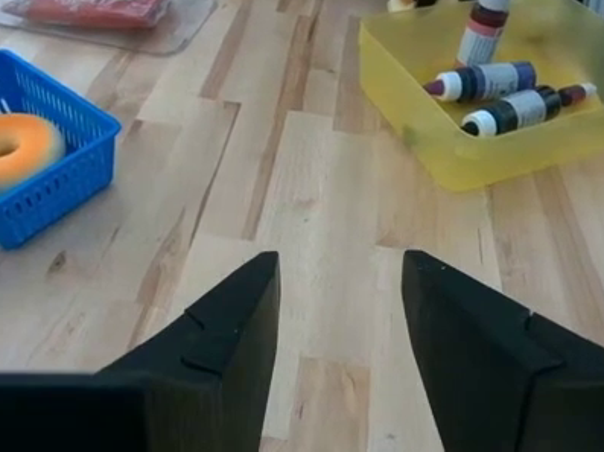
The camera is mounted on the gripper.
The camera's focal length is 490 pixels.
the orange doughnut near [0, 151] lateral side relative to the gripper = Left.
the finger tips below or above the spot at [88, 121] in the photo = Below.
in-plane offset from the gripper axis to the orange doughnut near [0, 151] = 23.1 centimetres to the left; 4.6 centimetres down.
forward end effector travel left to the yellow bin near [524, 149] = 28.6 centimetres.
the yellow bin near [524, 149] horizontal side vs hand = Right.
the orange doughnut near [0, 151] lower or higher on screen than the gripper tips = Higher.
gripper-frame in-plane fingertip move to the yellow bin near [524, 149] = 17.1 centimetres to the right; 5.6 centimetres down.
